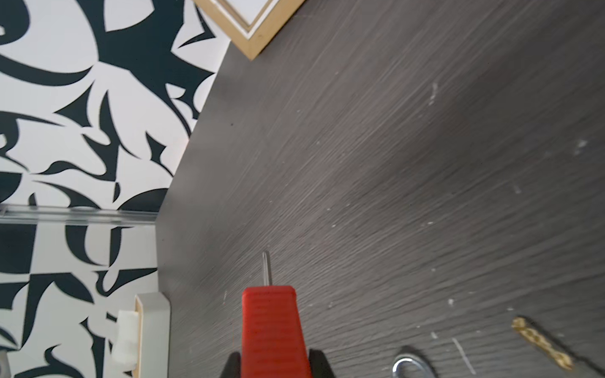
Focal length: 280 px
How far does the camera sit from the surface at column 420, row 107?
About 18.5 cm.
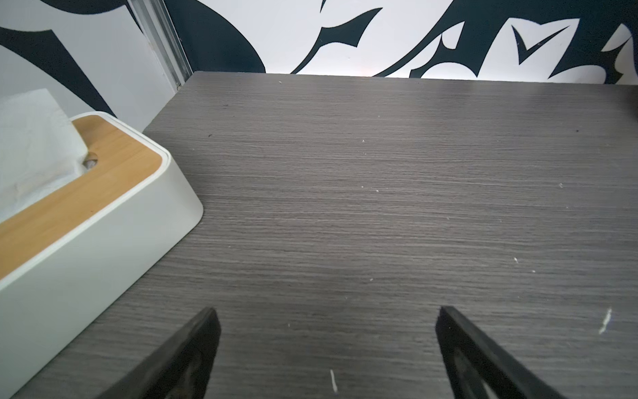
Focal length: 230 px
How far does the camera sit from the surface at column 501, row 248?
About 18.4 cm.
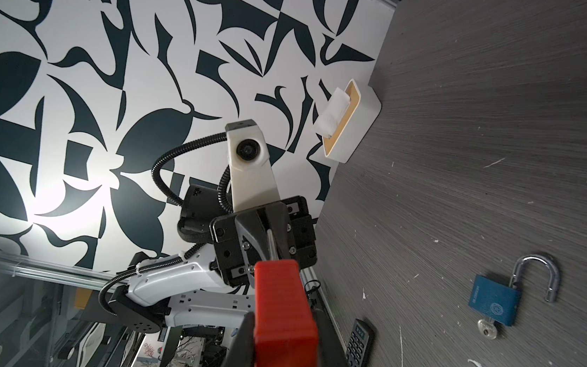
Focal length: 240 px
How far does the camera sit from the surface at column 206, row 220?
About 28.5 cm.
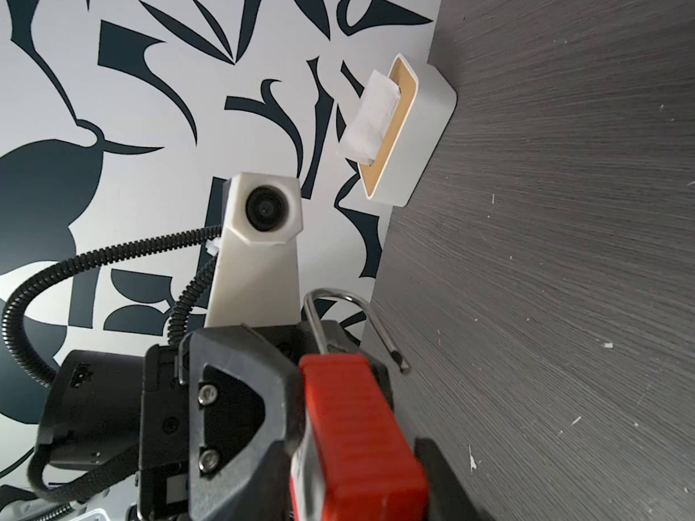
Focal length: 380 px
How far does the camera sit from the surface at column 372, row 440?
About 8.2 cm.
